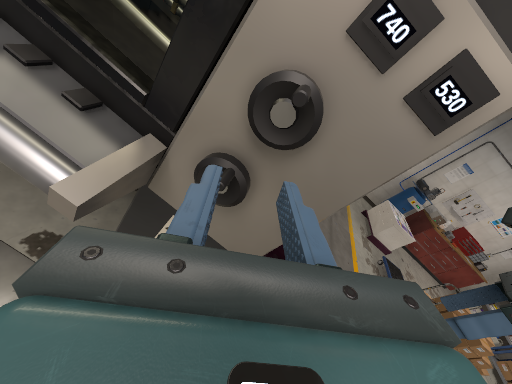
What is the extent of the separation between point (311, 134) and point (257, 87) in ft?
0.27

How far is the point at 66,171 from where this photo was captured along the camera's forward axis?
0.26 meters

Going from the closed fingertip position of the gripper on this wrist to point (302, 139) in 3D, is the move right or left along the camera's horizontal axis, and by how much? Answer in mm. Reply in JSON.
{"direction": "right", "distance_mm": 60}

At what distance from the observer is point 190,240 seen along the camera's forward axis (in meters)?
0.08

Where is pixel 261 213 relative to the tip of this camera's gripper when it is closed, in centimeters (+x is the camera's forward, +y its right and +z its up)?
(23.2, 1.4, -4.3)

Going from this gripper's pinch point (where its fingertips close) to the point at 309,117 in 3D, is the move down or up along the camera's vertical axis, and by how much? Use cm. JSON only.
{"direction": "up", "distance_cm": 8.0}

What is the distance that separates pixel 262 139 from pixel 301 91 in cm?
8.9

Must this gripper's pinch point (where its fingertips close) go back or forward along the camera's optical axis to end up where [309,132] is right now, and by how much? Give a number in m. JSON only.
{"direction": "forward", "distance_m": 0.098}

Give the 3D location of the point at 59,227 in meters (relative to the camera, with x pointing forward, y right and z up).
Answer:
(1.253, -1.148, -0.207)

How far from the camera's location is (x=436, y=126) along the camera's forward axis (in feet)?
0.79

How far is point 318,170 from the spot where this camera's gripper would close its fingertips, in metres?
0.19

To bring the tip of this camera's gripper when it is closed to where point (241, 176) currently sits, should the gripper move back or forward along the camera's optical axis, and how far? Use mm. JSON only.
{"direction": "forward", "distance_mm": 162}

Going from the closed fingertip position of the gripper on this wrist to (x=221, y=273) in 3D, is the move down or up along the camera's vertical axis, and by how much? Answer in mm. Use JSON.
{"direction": "down", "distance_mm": 26}

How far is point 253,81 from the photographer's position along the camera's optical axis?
0.889 ft

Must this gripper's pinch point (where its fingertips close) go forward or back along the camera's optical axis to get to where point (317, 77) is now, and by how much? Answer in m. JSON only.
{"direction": "forward", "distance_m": 0.097}

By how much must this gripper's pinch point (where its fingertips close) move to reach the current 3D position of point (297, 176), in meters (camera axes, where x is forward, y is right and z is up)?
(0.173, 0.067, 0.019)

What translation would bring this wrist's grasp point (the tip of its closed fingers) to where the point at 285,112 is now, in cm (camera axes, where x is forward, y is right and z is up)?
(9.4, 3.8, 8.7)

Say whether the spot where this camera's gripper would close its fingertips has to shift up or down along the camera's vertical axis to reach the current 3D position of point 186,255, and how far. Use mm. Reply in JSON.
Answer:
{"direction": "down", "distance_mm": 22}

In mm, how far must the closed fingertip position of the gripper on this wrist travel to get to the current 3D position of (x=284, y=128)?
134
